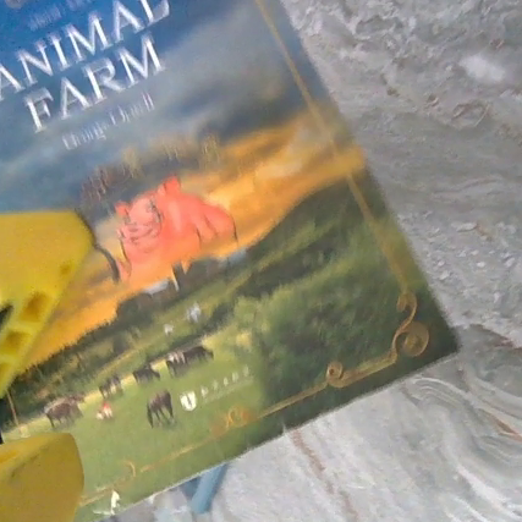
If I'm the end effector, what's the offset to the book at (251,295) from my fingertips? Answer in a sentence.
Relative to the gripper's fingertips, the book at (251,295) is positioned 0.019 m to the left, 0.002 m up and 0.063 m forward.
